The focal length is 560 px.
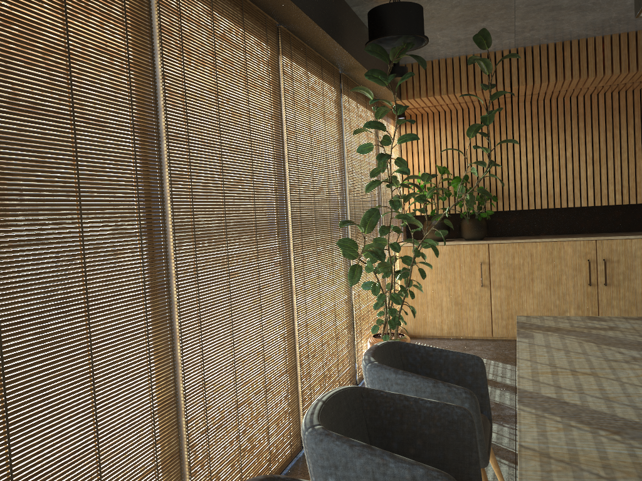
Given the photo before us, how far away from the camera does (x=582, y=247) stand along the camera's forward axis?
671 cm

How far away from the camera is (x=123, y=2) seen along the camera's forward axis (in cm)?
233

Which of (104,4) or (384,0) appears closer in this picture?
(104,4)

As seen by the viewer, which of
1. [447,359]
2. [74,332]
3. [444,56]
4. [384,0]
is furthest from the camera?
[444,56]

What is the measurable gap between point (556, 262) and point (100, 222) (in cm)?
599

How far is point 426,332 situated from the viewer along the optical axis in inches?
291

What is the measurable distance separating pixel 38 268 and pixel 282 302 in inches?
81.0

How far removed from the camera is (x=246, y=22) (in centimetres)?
343

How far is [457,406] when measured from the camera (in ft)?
8.09

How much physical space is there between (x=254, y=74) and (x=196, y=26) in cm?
68

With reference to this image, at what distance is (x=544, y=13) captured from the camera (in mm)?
5229

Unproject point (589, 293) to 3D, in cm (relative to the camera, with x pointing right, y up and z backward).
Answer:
(325, -64, -672)

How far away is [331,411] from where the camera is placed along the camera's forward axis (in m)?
2.32

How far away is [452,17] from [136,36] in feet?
12.0

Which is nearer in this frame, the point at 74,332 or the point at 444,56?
the point at 74,332

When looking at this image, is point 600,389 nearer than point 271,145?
Yes

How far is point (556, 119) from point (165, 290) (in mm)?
6335

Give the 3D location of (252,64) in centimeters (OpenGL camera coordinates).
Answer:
(-43, 110, -349)

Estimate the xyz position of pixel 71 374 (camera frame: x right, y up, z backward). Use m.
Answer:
(-0.89, -0.48, -1.99)

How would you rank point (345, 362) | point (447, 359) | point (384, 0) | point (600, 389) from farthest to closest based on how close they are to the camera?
point (345, 362) → point (384, 0) → point (447, 359) → point (600, 389)

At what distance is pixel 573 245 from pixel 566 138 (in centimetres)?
149

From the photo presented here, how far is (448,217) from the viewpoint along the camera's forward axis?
315 inches

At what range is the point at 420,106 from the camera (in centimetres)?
740
